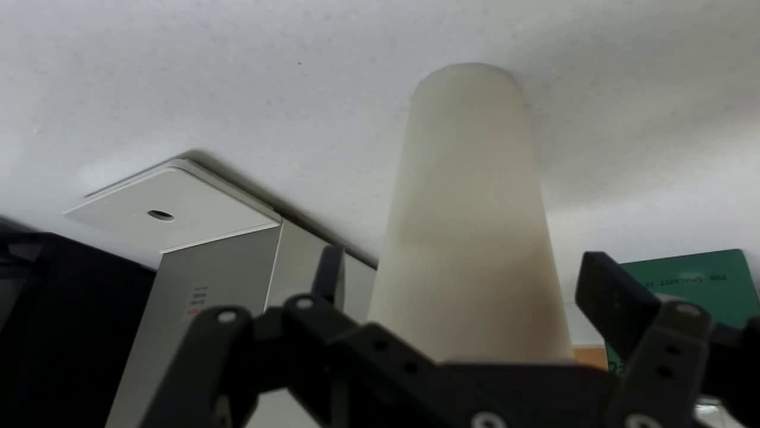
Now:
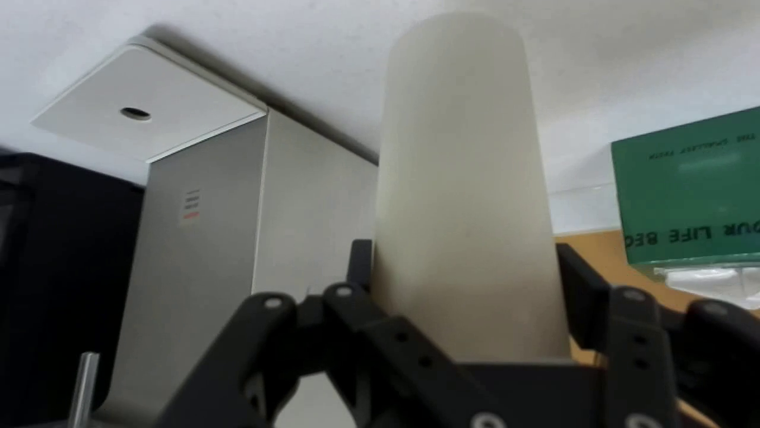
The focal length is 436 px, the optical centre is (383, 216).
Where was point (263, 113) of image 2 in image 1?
[277, 223]
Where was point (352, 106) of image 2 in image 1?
[358, 220]
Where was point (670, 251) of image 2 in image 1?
hidden
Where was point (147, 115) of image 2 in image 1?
[171, 217]
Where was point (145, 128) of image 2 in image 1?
[167, 226]
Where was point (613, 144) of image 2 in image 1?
hidden
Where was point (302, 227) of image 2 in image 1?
hidden
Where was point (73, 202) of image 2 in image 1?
[83, 281]
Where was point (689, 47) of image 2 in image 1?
[659, 201]
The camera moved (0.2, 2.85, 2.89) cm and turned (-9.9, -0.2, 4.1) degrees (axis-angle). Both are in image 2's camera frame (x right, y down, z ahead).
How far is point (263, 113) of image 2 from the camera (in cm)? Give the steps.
Match in image 1: (277, 223)
Lens distortion: small
Corrected for the turn = (277, 223) rotated by (9.9, 0.2, -4.1) degrees = (276, 155)
Parallax in y = 155 - 113 = 42 px
Pixels from centre = 155 - 216 = -61 px
Depth = (focal length * move down - pixels from centre * move ahead) / parallax = (436 * 2.85 - (-61) * 2.89) / 42 = (1242.6 - (-176.29)) / 42 = 1418.89 / 42 = 33.8 cm
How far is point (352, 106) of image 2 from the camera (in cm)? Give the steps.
Match in image 1: (358, 220)
Lens distortion: small
Corrected for the turn = (358, 220) rotated by (9.9, 0.2, -4.1) degrees = (357, 146)
Parallax in y = 146 - 106 = 40 px
Pixels from centre = 146 - 216 = -70 px
Depth = (focal length * move down - pixels from centre * move ahead) / parallax = (436 * 2.85 - (-70) * 2.89) / 40 = (1242.6 - (-202.3)) / 40 = 1444.9 / 40 = 36.1 cm
